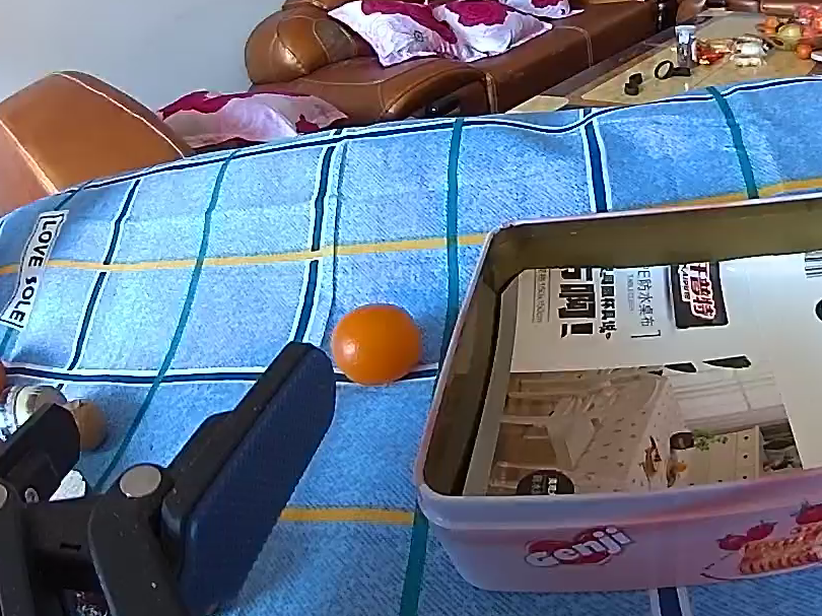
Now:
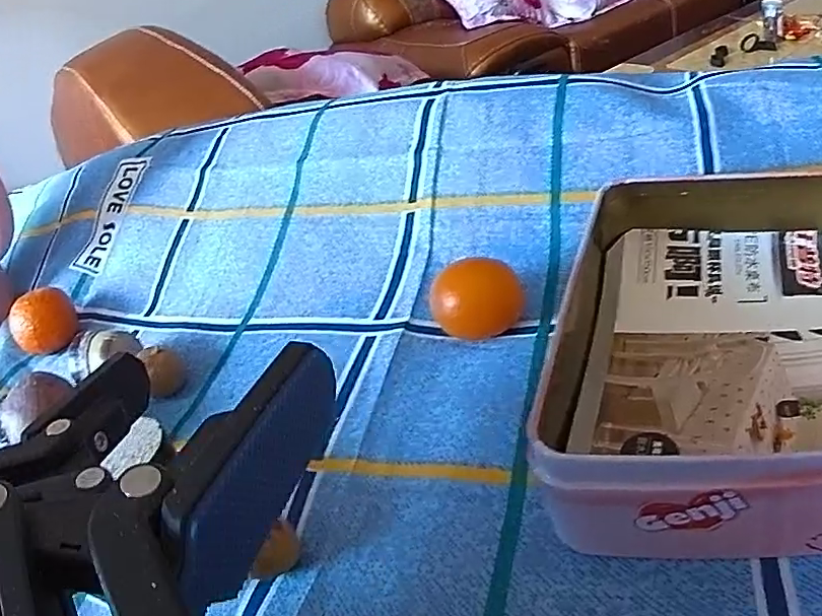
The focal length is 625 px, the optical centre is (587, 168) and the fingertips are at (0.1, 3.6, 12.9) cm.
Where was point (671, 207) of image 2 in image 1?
[562, 247]
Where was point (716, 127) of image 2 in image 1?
[608, 164]
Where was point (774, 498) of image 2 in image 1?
[668, 531]
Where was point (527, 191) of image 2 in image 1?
[424, 235]
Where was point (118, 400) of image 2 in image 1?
[46, 454]
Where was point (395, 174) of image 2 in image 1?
[298, 222]
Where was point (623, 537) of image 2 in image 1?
[522, 573]
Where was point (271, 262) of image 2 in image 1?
[184, 314]
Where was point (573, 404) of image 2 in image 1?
[470, 446]
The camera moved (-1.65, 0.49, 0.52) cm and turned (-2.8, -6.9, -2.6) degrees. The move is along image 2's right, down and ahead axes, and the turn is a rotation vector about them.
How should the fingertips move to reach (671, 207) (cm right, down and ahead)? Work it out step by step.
Same point in image 1: (562, 247)
Lens distortion: small
Without the rotation = (562, 247) rotated by (2.8, 6.9, 2.6) degrees = (634, 217)
Parallax in x = 634 - 671 = -37 px
Pixels from centre = 634 - 587 = 47 px
Depth = (focal length * move right - pixels from centre * move ahead) / parallax = (625 * (-1.65) - 47 * 0.52) / (-37) = (-1031.25 - 24.44) / (-37) = -1055.69 / (-37) = 28.5 cm
Right of the camera = (x - centre x) * depth / focal length = (671 - 587) * 28.5 / 625 = 3.8 cm
Down from the camera = (y - centre y) * depth / focal length = (207 - 168) * 28.5 / 625 = 1.8 cm
From the fingertips = (right, down, depth) - fingertips = (3.8, 1.8, 28.5) - (0.1, 3.6, 12.9) = (3.7, -1.8, 15.6) cm
If I closed now, would that point be between the fingertips? no
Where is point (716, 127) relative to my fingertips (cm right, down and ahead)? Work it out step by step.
Same point in image 1: (608, 164)
Lens distortion: too large to triangulate
Estimated depth: about 32.1 cm
Right of the camera: about 6.8 cm
Down from the camera: about -2.1 cm
From the fingertips = (right, down, depth) - fingertips = (6.8, -2.1, 32.1) - (0.1, 3.6, 12.9) = (6.7, -5.7, 19.2) cm
If I closed now, would that point be between the fingertips? no
